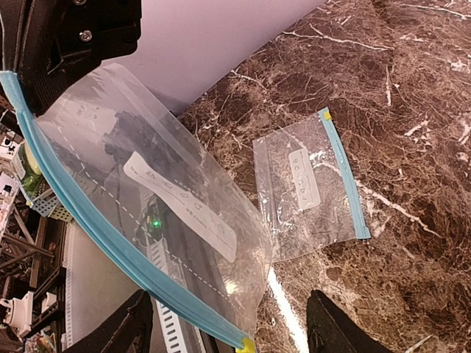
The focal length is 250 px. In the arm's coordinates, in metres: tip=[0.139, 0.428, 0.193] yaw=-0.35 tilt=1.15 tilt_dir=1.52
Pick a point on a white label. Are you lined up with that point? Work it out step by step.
White label: pixel (302, 169)
Where the gripper would land if it went straight down: (328, 313)
Gap right in the image ≈ -0.004 m
Gap up in the image ≈ 0.181 m
Image right, in the arm's axes = (cos(yaw), sin(yaw)) = (cos(-0.35), sin(-0.35)) = (0.939, -0.343)
Image up, in the arm's axes = (-sin(yaw), cos(yaw)) = (0.343, 0.939)
Move = gap right * image right + gap up * image up = -0.004 * (0.939, -0.343) + 0.181 * (0.343, 0.939) = (0.058, 0.171) m
New position = tip + move = (0.139, 0.428) + (0.058, 0.171) = (0.197, 0.599) m
Distance to move = sqrt(0.058^2 + 0.171^2) = 0.181 m
Lined up (within 0.02 m)? 0.181 >= 0.02, so no
